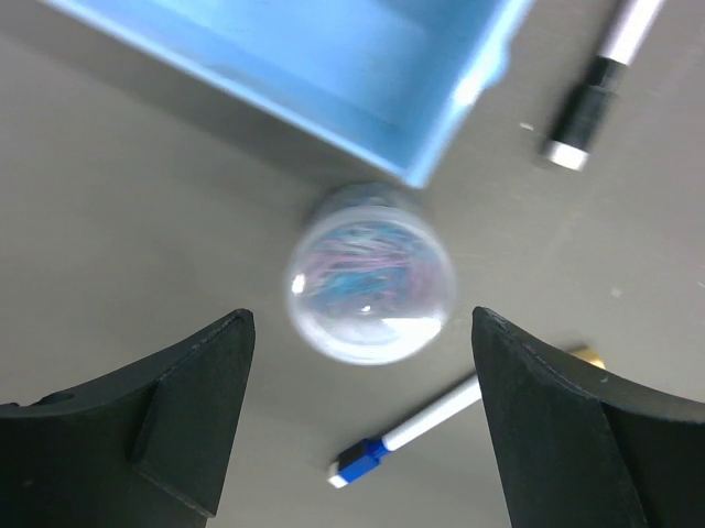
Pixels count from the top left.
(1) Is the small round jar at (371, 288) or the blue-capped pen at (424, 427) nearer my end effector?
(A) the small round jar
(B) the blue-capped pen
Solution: A
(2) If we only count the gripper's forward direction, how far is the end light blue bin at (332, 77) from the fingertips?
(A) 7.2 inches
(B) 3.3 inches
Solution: B
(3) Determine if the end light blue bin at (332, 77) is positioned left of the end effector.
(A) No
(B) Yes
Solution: B
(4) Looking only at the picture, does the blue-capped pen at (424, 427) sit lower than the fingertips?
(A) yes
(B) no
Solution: A
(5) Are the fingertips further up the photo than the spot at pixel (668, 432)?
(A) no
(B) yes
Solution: B
